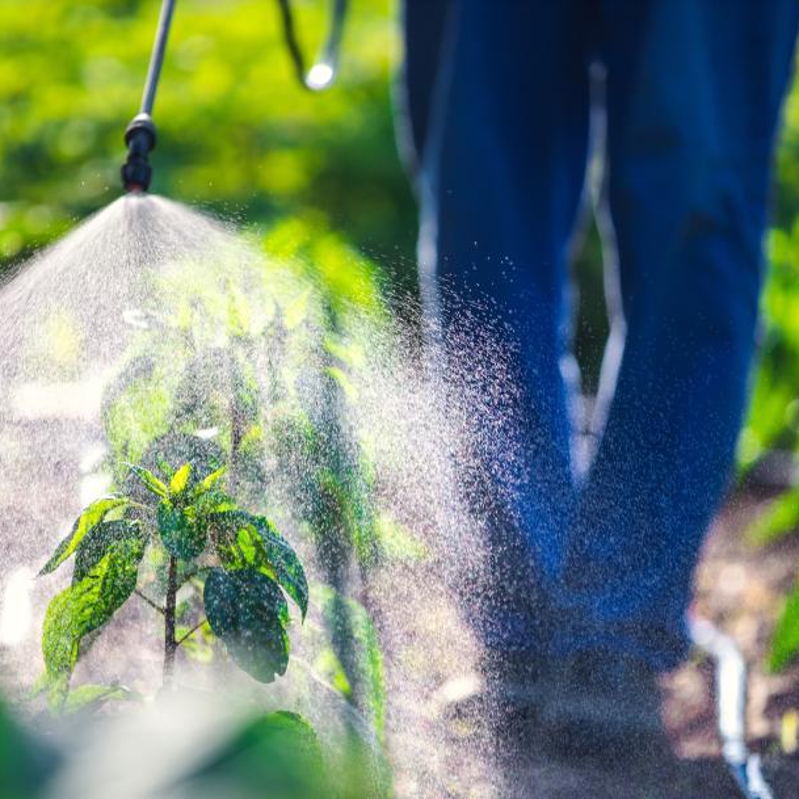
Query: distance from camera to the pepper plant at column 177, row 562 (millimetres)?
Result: Somewhere near 1559 mm.
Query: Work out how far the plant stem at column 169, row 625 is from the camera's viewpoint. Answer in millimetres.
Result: The camera is 1551 mm from the plant stem at column 169, row 625.
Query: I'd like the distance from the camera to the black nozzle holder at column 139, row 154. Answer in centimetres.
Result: 182.8 cm, roughly.
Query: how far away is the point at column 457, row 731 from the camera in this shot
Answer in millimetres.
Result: It's roughly 1866 mm from the lens.
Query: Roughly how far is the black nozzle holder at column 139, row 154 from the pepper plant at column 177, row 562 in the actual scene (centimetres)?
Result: It comes to 44.5 cm.
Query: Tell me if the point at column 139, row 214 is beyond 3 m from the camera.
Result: nope
